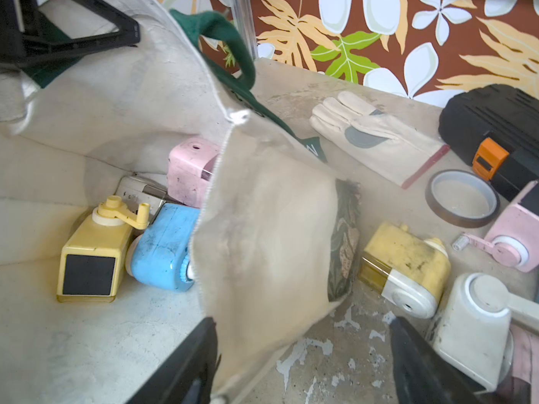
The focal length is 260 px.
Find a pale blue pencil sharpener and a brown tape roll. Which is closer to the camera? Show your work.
Pale blue pencil sharpener: at (156, 261), depth ≈ 26.2 cm
Brown tape roll: at (461, 197), depth ≈ 37.7 cm
Compare the depths: 26.2 < 37.7
Closer: pale blue pencil sharpener
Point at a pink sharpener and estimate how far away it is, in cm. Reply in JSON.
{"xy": [192, 157], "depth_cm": 29.3}
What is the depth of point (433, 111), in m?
0.53
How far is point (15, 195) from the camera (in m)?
0.21
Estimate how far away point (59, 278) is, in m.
0.24
